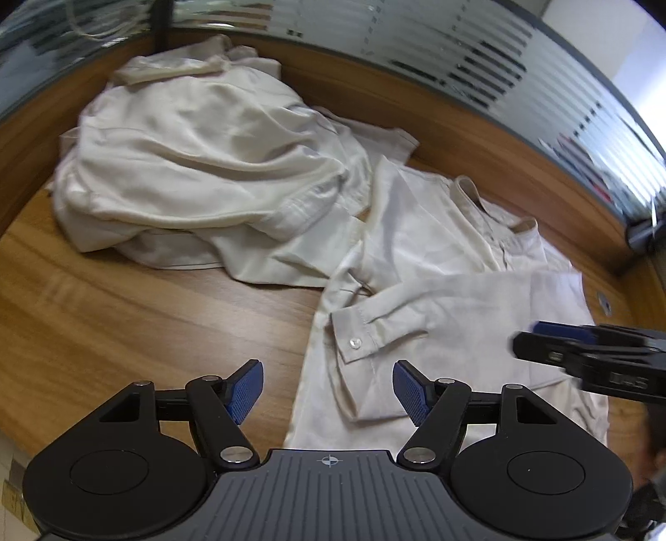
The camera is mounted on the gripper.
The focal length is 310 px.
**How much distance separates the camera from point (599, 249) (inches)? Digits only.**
22

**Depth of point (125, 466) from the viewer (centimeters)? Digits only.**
5

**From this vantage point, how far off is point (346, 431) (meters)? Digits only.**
0.24

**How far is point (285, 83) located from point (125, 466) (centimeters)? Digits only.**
57

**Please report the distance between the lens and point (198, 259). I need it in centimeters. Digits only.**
29

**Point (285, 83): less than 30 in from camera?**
yes

